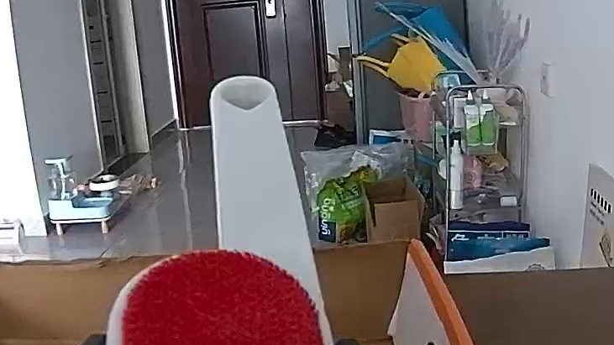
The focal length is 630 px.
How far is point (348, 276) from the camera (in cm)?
38.3
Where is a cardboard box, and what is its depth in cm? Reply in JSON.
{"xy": [382, 216], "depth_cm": 210.8}
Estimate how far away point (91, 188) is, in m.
3.067
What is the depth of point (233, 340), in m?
0.127
